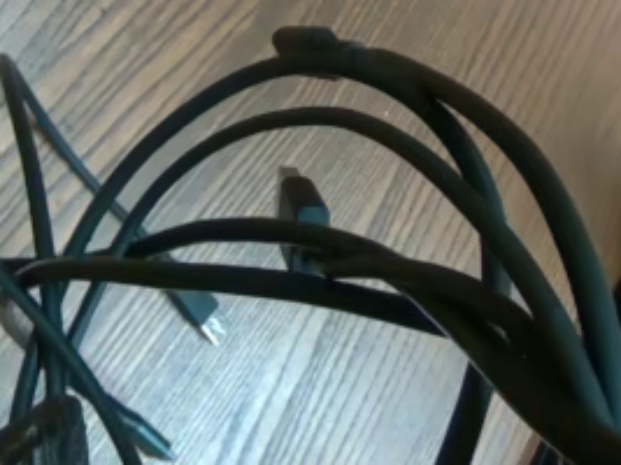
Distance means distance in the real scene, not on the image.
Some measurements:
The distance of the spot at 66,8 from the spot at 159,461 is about 0.20 m.
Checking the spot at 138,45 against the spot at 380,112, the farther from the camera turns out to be the spot at 380,112.
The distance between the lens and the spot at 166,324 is 0.34 m.
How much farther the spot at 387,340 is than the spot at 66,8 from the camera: 0.11 m.
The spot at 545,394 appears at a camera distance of 0.09 m.
